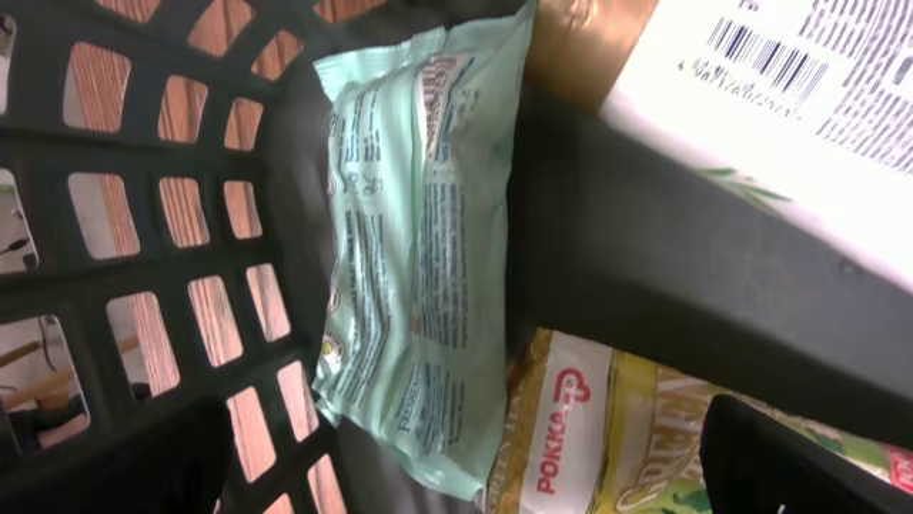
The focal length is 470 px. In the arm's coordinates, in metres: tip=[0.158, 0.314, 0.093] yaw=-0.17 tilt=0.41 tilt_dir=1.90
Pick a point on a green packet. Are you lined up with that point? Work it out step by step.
Green packet: at (422, 93)
Going straight down, the gripper lands at: (474, 379)
Gap right in the picture ≈ -0.016 m
Gap up in the picture ≈ 0.073 m
Picture right, in the arm's axes = (cos(yaw), sin(yaw)) = (cos(-0.17), sin(-0.17)) = (0.986, -0.169)
Picture up, in the arm's axes = (-sin(yaw), cos(yaw)) = (0.169, 0.986)
Move = gap right * picture right + gap up * picture up = -0.016 * (0.986, -0.169) + 0.073 * (0.169, 0.986) = (-0.003, 0.075) m
Goal = tip + move = (0.158, 0.314) + (-0.003, 0.075) = (0.155, 0.389) m
Distance to move = sqrt((-0.003)^2 + 0.075^2) = 0.075 m
Lined up (within 0.02 m)? 0.075 >= 0.02, so no
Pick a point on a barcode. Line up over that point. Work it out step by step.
Barcode: at (781, 63)
Going straight down, the gripper lands at: (474, 379)
Gap right in the picture ≈ 0.067 m
Gap up in the picture ≈ 0.076 m
Picture right, in the arm's axes = (cos(yaw), sin(yaw)) = (cos(-0.17), sin(-0.17)) = (0.986, -0.169)
Picture up, in the arm's axes = (-sin(yaw), cos(yaw)) = (0.169, 0.986)
Move = gap right * picture right + gap up * picture up = 0.067 * (0.986, -0.169) + 0.076 * (0.169, 0.986) = (0.079, 0.064) m
Goal = tip + move = (0.158, 0.314) + (0.079, 0.064) = (0.237, 0.378) m
Distance to move = sqrt(0.079^2 + 0.064^2) = 0.102 m
Lined up already (within 0.02 m)? 0.102 >= 0.02, so no
